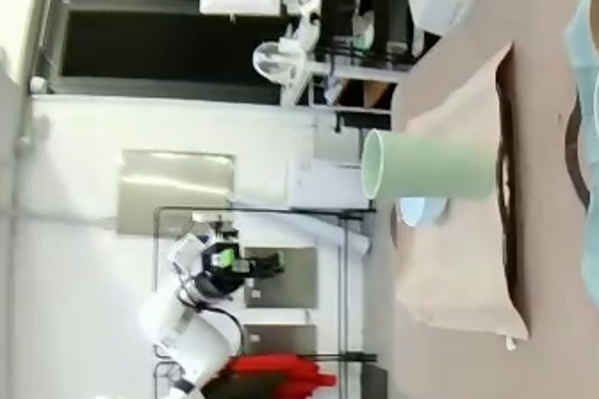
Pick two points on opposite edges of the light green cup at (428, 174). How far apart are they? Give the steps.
Physical size ≈ 7.4 cm
Endpoints: (428, 138), (428, 196)
Size in pixels = 196 − 138 = 58 px
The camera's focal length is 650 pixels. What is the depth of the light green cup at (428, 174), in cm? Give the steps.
Depth = focal length × physical size ÷ size in pixels = 650 × 7.4 ÷ 58 = 82.9 cm
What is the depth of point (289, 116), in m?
4.277
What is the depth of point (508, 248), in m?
0.773
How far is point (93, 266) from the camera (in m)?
3.838
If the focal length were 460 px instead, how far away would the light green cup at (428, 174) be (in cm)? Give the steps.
Depth = focal length × physical size ÷ size in pixels = 460 × 7.4 ÷ 58 = 58.7 cm
